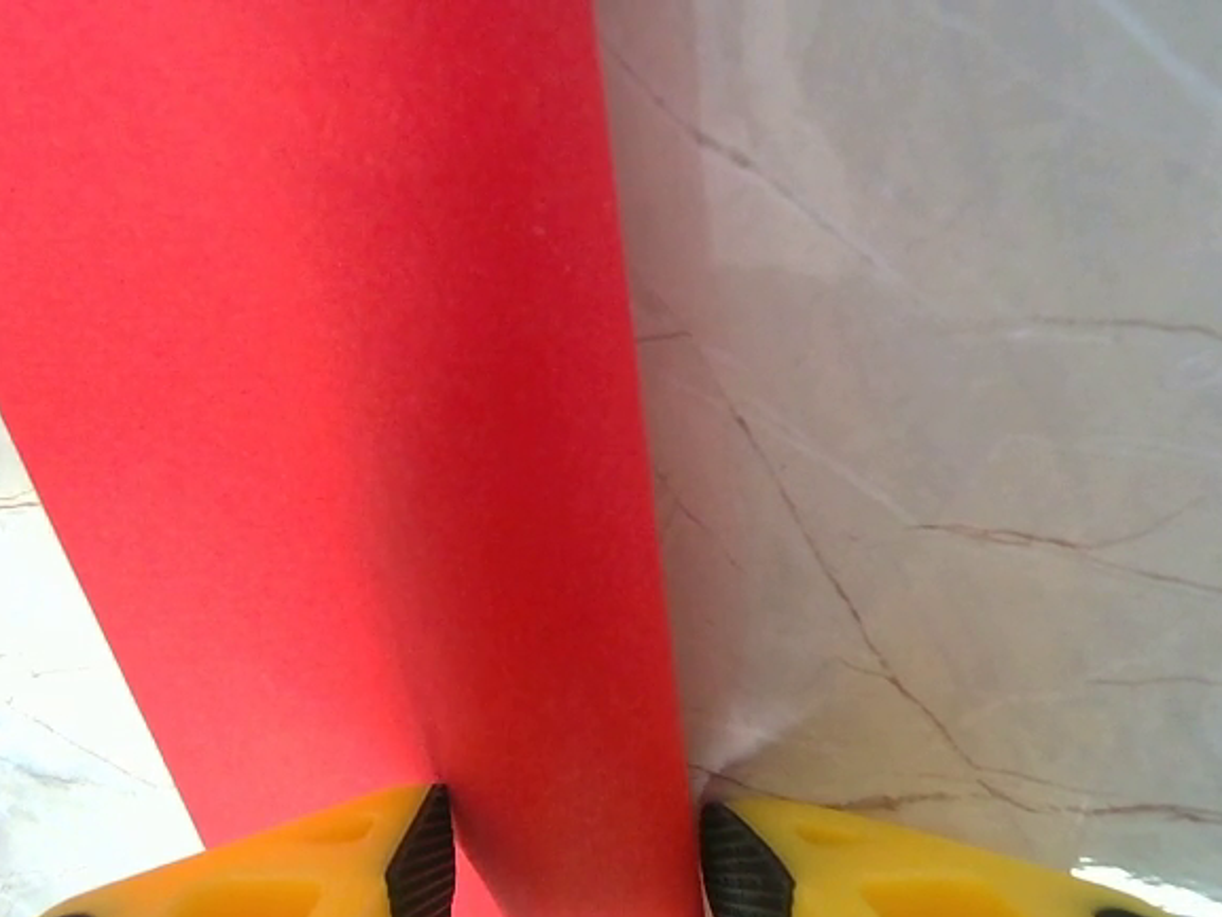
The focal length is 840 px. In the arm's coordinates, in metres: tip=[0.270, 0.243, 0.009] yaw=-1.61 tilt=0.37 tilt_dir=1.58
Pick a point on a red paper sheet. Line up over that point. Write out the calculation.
Red paper sheet: at (274, 259)
Spot straight below the gripper: (590, 825)
Offset right in the image ≈ -0.029 m
Offset up in the image ≈ 0.060 m
Image right, in the arm's axes = (cos(yaw), sin(yaw)) = (cos(-1.61), sin(-1.61)) = (-0.039, -0.999)
Image up, in the arm's axes = (-sin(yaw), cos(yaw)) = (0.999, -0.039)
Move = offset right × image right + offset up × image up = -0.029 × (-0.039, -0.999) + 0.060 × (0.999, -0.039) = (0.061, 0.027) m
New position = tip + move = (0.270, 0.243) + (0.061, 0.027) = (0.331, 0.270) m
Length of the move = √(0.061² + 0.027²) = 0.067 m
Lined up to begin with (within 0.02 m)? 0.067 ≥ 0.02, so no
